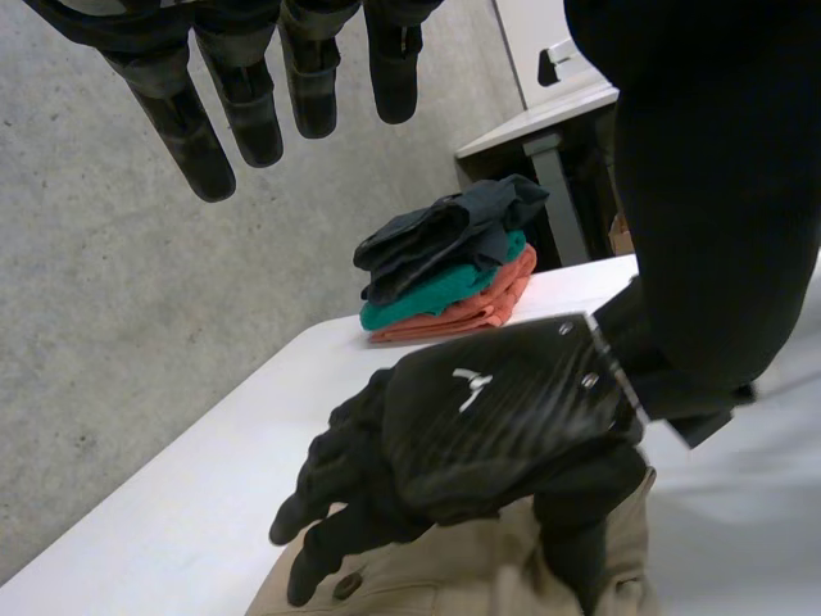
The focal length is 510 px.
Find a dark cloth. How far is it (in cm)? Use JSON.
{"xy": [463, 230], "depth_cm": 57.2}
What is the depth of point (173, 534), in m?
0.478
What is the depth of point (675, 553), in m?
0.274
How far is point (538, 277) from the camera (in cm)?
72.9
